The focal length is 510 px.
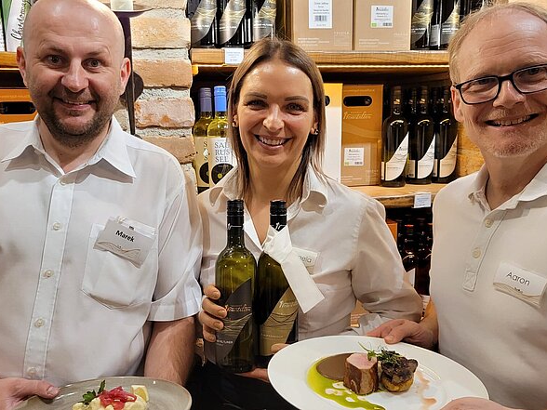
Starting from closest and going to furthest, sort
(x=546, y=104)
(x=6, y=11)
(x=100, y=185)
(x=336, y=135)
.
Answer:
(x=546, y=104)
(x=100, y=185)
(x=6, y=11)
(x=336, y=135)

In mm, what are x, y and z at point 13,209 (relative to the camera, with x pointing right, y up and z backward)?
(-650, -12, -1266)

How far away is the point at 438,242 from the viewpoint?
4.38 ft

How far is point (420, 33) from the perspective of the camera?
2.18 m

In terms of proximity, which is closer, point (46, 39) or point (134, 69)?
point (46, 39)

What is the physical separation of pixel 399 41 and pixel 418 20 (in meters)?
0.20

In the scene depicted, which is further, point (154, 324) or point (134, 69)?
point (134, 69)

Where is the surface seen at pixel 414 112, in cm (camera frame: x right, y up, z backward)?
(64, 42, -231)

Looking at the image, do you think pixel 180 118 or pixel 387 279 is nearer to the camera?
pixel 387 279

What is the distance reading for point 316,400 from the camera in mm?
965

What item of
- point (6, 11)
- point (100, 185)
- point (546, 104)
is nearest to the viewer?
point (546, 104)

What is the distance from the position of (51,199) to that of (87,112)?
23 cm

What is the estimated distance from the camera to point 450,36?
218 centimetres

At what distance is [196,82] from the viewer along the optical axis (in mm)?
2255

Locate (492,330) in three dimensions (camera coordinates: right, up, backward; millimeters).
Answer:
(476, -273, -1111)

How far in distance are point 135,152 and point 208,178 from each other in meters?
0.57

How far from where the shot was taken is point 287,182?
57.2 inches

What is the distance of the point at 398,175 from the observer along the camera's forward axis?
2242 mm

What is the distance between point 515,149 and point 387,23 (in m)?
1.11

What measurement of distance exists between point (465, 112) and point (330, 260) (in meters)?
0.50

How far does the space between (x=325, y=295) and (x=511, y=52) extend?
73 cm

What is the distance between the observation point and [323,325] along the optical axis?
138 centimetres

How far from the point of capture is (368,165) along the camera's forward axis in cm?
225
